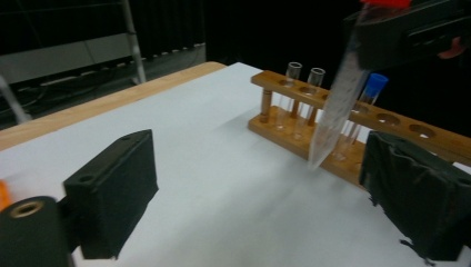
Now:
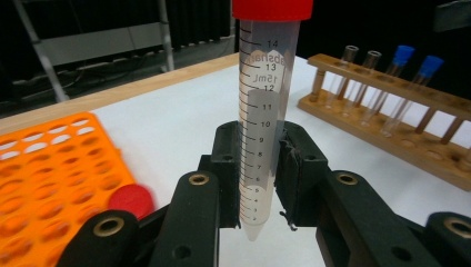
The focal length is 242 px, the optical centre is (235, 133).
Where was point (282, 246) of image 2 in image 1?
out of view
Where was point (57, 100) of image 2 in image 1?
[17, 121]
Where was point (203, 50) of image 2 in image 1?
[177, 59]
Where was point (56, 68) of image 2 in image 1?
[13, 86]
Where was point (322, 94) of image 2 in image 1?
[273, 111]
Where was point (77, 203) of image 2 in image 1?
out of view
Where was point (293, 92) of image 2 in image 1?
[245, 111]
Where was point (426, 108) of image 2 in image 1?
hidden
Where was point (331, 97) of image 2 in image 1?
[282, 115]
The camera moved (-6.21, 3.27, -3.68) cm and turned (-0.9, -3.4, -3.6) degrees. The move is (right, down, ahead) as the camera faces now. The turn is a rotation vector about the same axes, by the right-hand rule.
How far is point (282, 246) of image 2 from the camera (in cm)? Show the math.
Same point in image 1: out of view, so can't triangulate
Depth: about 21.7 cm
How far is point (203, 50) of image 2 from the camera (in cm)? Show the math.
Same point in image 1: (177, 59)
Lens distortion: small
Corrected for the turn = (177, 59) rotated by (0.9, 3.4, 3.6) degrees = (197, 53)
Disparity in x = 197 - 203 = -6 px, too small to triangulate
Depth: about 234.5 cm
